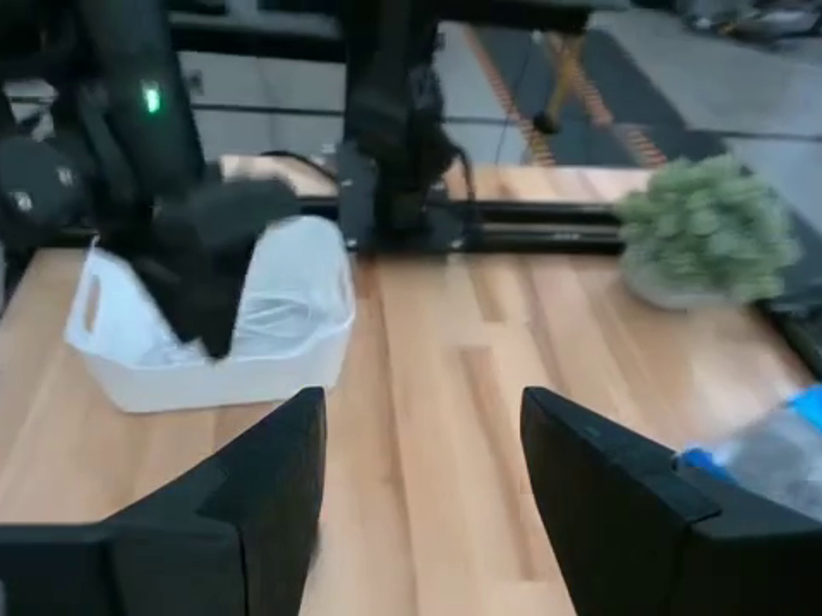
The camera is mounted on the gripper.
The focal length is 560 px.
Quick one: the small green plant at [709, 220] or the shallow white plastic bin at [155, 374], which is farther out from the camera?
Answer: the small green plant
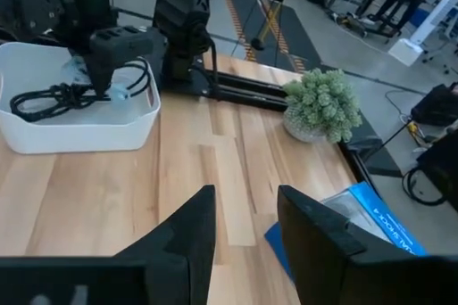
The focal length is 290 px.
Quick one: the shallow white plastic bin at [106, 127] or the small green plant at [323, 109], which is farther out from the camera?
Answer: the small green plant
